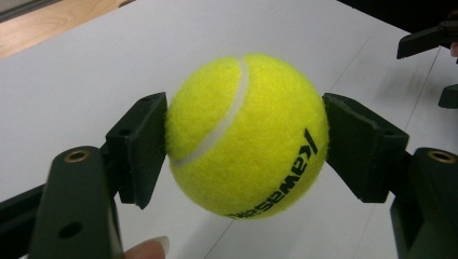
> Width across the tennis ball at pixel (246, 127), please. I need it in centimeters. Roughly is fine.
7 centimeters
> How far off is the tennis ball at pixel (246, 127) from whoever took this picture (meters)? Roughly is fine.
About 0.08 meters.
